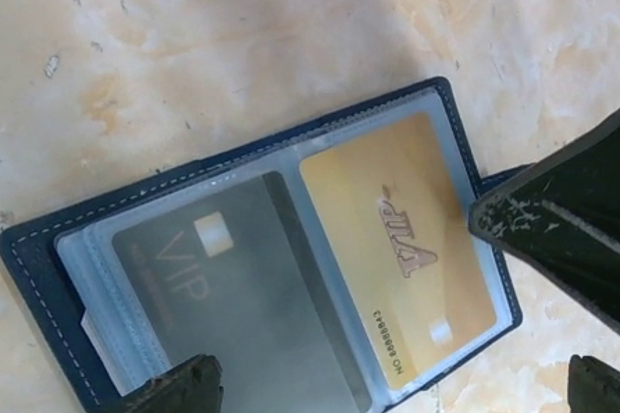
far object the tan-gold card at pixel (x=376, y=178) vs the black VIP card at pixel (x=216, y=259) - The tan-gold card.
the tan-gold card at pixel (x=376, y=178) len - 8.5 centimeters.
